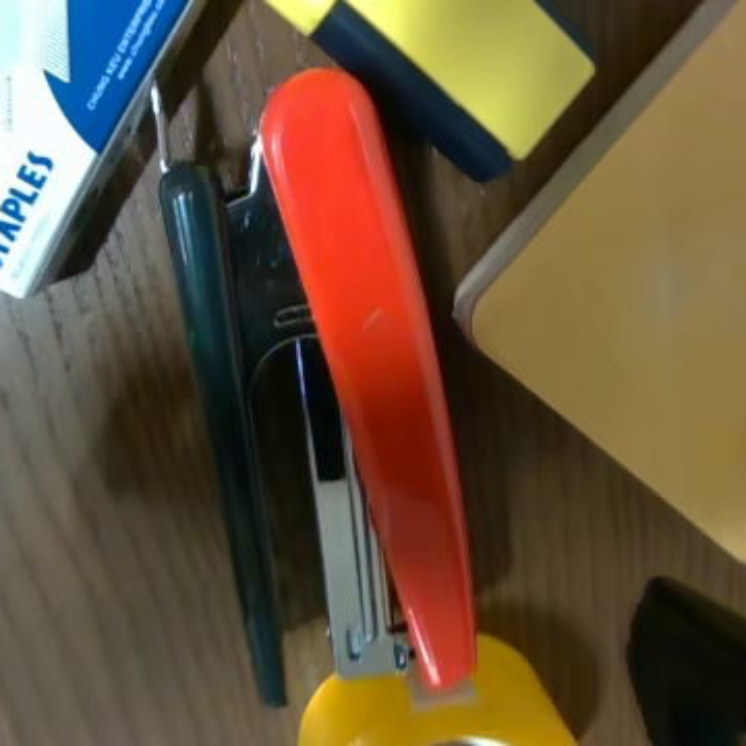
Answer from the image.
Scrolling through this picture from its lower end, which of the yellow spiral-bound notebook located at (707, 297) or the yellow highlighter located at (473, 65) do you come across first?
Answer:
The yellow spiral-bound notebook.
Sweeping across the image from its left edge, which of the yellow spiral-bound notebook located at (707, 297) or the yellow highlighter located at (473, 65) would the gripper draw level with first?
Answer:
The yellow highlighter.
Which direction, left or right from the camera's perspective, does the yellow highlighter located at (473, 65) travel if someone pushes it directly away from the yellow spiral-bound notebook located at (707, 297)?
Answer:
Left.
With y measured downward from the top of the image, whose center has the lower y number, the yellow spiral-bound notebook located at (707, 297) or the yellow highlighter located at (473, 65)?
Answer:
The yellow highlighter.
